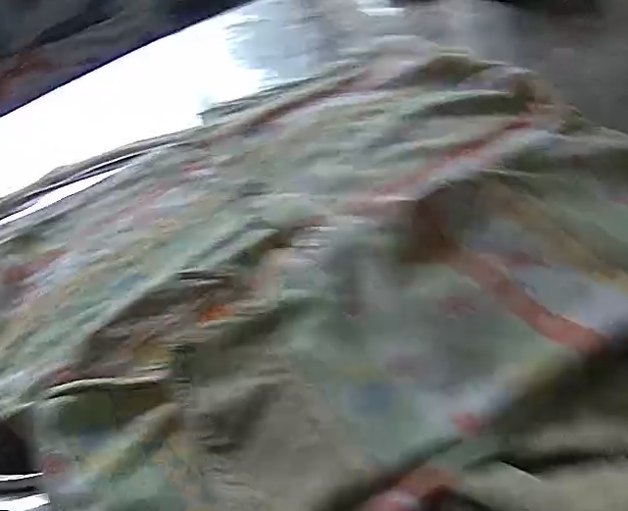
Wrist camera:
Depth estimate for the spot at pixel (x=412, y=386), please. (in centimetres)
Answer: 21.0 cm.
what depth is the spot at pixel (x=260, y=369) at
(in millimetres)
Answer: 233 mm.
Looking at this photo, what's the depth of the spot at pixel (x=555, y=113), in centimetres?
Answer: 34.3 cm.
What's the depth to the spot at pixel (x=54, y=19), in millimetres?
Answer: 1811 mm.
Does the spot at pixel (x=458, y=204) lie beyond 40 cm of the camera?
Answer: Nope.
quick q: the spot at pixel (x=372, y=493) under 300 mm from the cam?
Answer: Yep.
